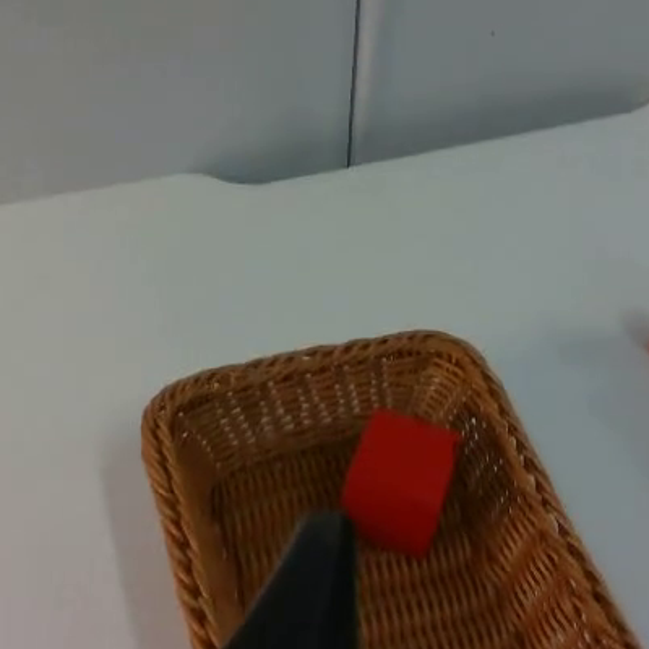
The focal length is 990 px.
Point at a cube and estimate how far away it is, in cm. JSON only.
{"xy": [401, 477], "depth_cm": 48.2}
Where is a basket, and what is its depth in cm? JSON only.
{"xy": [318, 359], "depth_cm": 53.4}
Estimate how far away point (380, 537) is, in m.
0.507
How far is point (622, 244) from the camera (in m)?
0.713
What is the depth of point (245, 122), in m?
0.725
